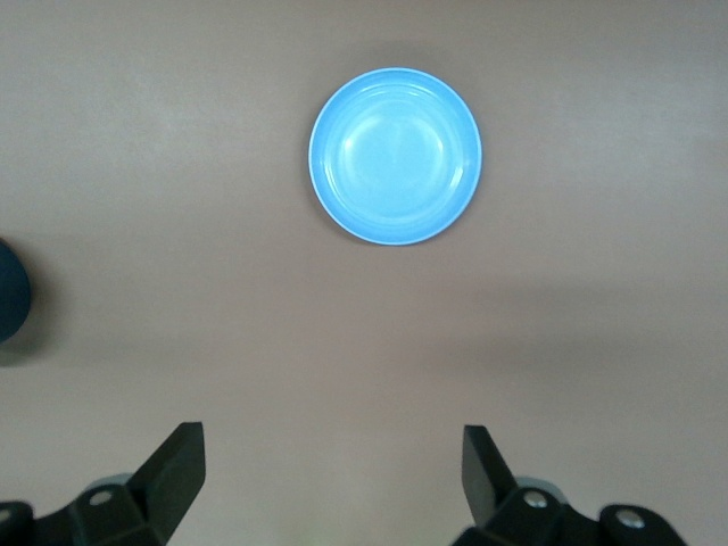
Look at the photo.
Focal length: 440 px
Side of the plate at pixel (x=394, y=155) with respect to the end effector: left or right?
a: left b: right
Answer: b
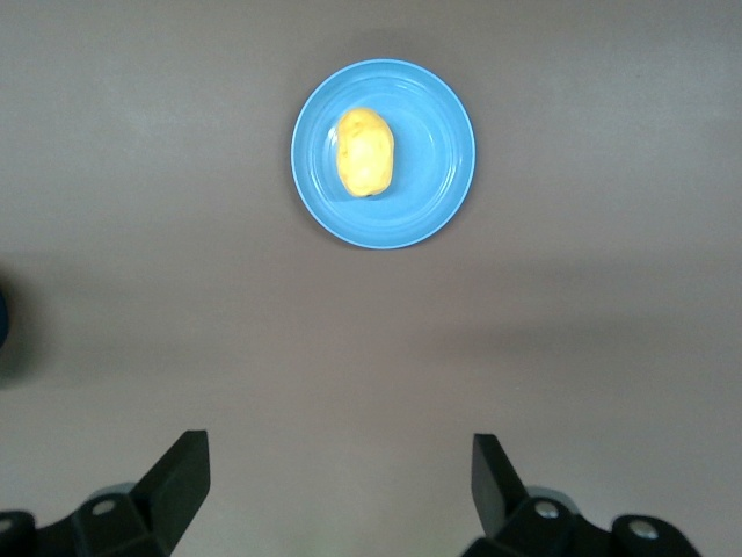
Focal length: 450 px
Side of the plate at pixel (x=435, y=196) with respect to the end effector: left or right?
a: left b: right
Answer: b
